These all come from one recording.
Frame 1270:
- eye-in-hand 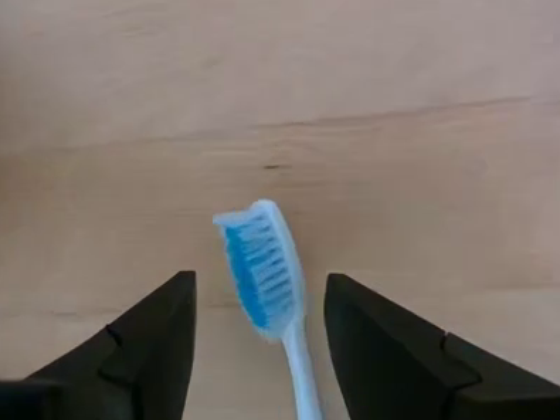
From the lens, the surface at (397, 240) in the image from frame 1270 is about 125 mm away.
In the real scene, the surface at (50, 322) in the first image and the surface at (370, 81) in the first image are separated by 113 mm, point to point.
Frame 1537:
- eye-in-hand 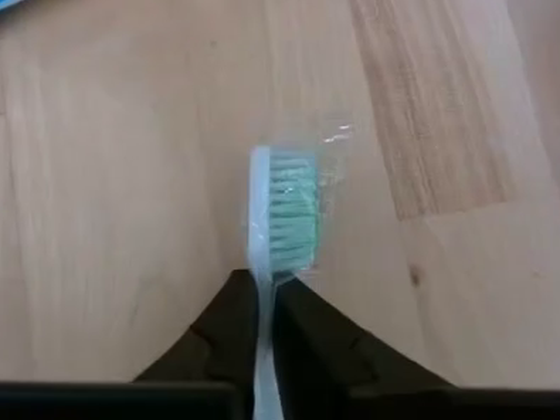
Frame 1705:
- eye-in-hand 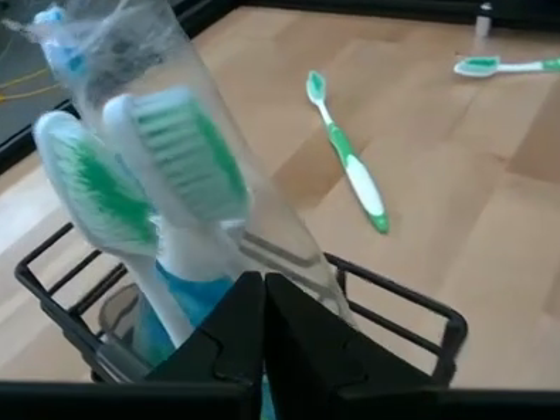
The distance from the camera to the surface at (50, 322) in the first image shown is 127 mm.
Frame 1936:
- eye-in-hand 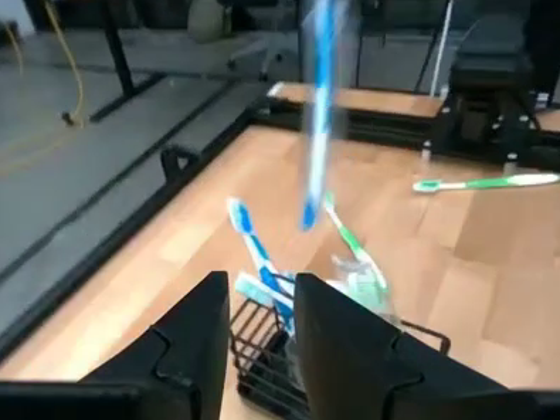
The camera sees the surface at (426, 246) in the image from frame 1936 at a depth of 566 mm.
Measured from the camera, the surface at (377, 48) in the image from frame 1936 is 3256 mm away.
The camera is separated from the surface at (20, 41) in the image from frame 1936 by 4571 mm.
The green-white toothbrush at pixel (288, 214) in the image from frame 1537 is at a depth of 112 mm.
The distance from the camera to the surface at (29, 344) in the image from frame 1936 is 488 mm.
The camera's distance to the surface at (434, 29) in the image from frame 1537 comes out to 134 mm.
